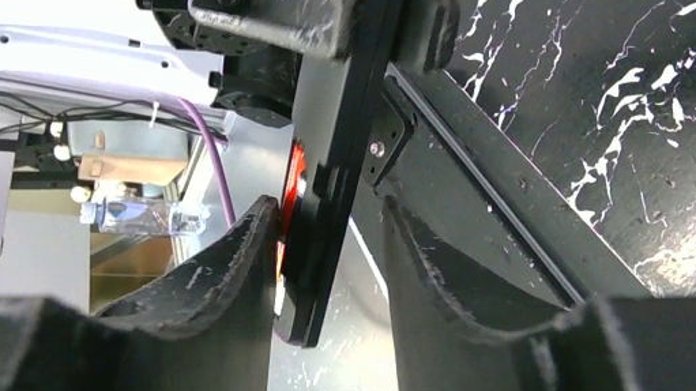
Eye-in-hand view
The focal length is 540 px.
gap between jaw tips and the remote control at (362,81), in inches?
2.1 inches.
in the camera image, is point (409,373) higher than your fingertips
No.
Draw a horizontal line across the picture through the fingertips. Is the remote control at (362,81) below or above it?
Above.
